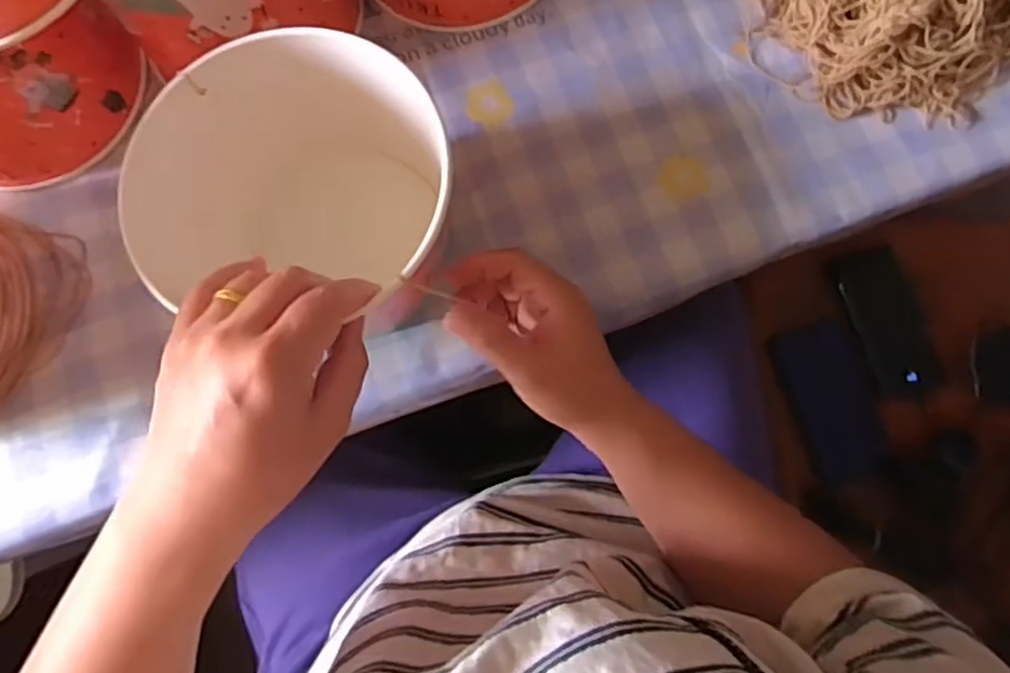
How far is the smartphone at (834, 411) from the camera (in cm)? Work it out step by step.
Opposite edges: (800, 325), (860, 477)
Actual size parallel to the image plane ≈ 17.1 cm
Size in the image = √((860 - 800)² + (477 - 325)²) = 163 px
Focal length ≈ 670 px
Depth = focal length · actual size / size in the image = 670 · 17.1 / 163 = 70.3 cm
